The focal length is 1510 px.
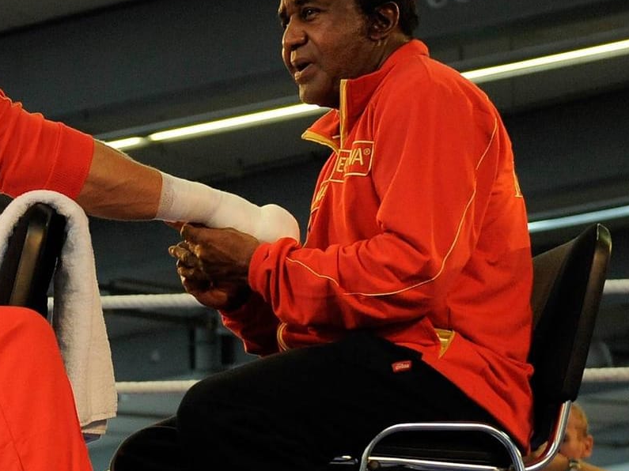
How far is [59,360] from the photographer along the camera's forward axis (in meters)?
1.55

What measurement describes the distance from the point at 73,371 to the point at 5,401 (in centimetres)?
27

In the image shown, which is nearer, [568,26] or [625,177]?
[568,26]

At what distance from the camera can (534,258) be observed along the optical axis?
217 cm

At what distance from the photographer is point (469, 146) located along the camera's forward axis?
186 centimetres

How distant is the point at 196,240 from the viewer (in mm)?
1912

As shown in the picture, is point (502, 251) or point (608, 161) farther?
point (608, 161)

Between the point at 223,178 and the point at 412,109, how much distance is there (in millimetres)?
8322

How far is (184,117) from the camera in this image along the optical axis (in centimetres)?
818

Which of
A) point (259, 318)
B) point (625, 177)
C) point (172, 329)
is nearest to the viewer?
point (259, 318)

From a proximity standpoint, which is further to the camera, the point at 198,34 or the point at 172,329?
the point at 172,329

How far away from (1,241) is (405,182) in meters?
0.48

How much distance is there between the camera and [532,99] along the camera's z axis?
878 cm

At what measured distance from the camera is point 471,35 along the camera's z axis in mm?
6062

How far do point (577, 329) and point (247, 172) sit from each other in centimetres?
818

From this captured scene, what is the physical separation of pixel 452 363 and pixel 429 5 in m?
4.54

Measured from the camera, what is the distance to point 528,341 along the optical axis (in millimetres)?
1935

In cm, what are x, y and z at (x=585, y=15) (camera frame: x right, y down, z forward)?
(104, -85, 601)

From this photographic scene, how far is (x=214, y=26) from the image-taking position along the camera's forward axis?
6.91m

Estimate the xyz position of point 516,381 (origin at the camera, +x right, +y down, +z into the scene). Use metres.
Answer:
(0.25, 0.18, 1.87)

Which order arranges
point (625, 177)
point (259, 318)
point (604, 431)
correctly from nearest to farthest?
point (259, 318)
point (625, 177)
point (604, 431)

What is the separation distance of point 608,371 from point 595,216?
747 centimetres

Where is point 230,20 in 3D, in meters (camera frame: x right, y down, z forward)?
(-0.38, -0.97, 6.86)
